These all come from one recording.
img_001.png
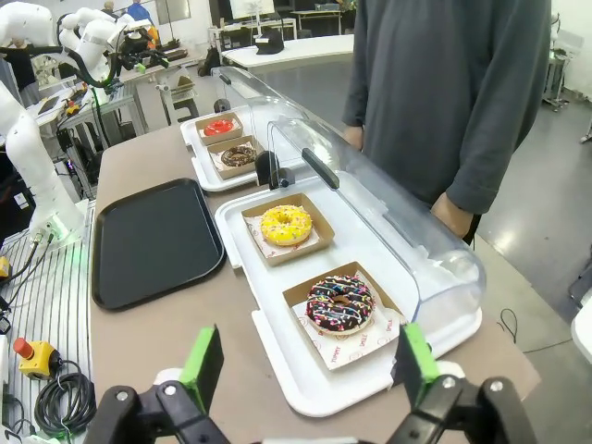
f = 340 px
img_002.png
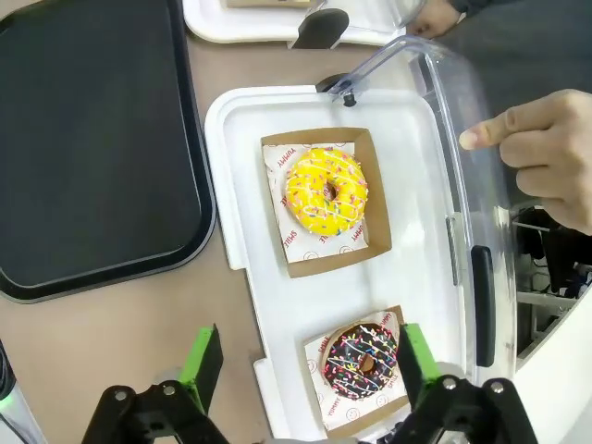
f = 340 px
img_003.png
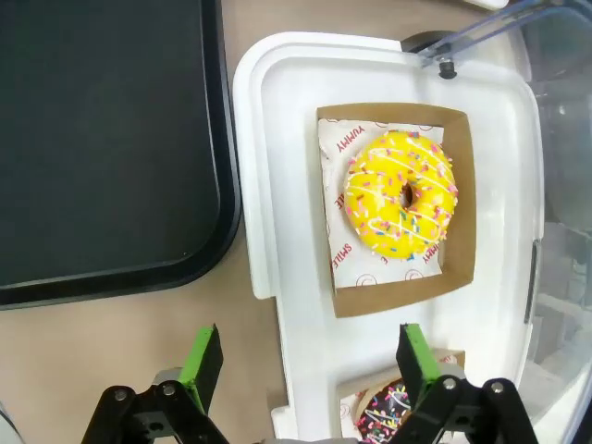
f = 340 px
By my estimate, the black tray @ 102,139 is 20.3cm from the camera.
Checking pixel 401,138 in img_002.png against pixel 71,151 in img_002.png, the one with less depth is pixel 71,151 in img_002.png.
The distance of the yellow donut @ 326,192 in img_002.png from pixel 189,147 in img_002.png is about 15.0cm.
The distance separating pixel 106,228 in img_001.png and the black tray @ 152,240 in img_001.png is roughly 14.9cm.
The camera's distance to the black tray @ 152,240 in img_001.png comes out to 63.5cm.
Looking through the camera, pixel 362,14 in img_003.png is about 23.7cm away.
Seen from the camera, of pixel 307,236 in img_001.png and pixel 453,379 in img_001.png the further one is pixel 307,236 in img_001.png.
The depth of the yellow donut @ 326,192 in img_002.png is 34.1cm.
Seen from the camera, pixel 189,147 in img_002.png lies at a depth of 32.3cm.
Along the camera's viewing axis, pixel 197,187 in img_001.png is 74.8cm out.
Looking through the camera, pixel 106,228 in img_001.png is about 67.9cm away.
